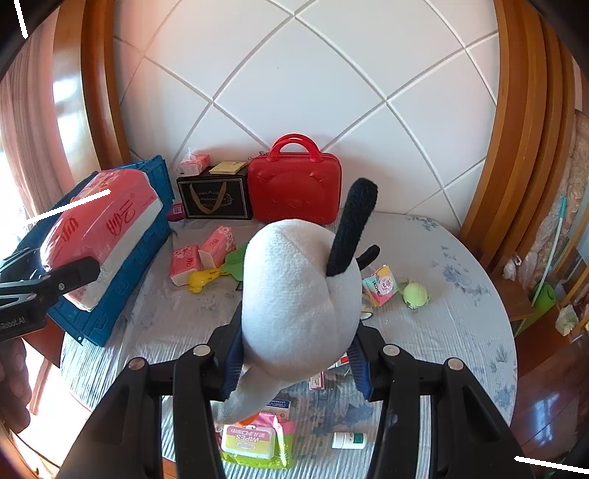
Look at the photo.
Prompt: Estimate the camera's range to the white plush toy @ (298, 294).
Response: Looks like 77mm.

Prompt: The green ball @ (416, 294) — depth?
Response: Looks like 504mm.

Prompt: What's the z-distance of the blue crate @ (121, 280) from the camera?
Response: 460mm, roughly.

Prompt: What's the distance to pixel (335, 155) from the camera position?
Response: Around 752mm.

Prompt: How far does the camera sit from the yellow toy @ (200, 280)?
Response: That's 556mm.

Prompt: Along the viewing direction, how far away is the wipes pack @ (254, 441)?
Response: I'd estimate 279mm.

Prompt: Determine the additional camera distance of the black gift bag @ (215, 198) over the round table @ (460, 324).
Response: Around 309mm, I think.

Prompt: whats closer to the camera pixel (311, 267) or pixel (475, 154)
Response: pixel (311, 267)

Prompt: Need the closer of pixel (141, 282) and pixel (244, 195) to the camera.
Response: Should be pixel (141, 282).

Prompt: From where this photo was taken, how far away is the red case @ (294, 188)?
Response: The depth is 673mm.

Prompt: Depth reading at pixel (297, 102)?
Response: I'd estimate 638mm.

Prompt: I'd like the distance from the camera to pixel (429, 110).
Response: Estimated at 574mm.

